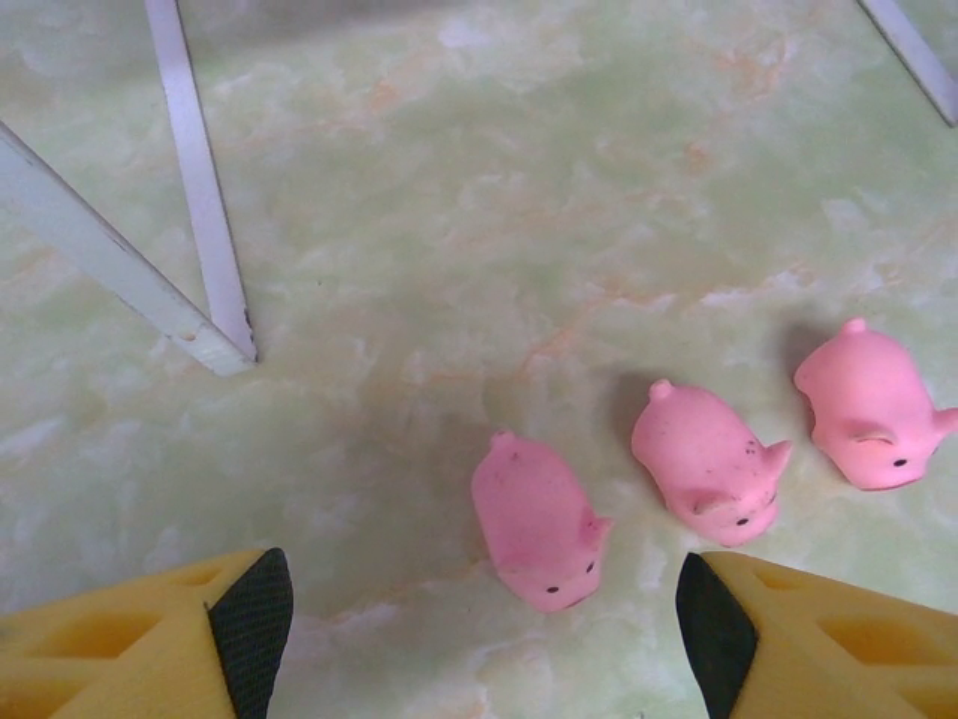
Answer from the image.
Which border of the image, left or right, is nearer to the pink pig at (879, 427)?
Answer:
right
Viewed in portrait after an anticlockwise quarter-turn, does the pink pig lie toward the top or bottom?
Answer:
top
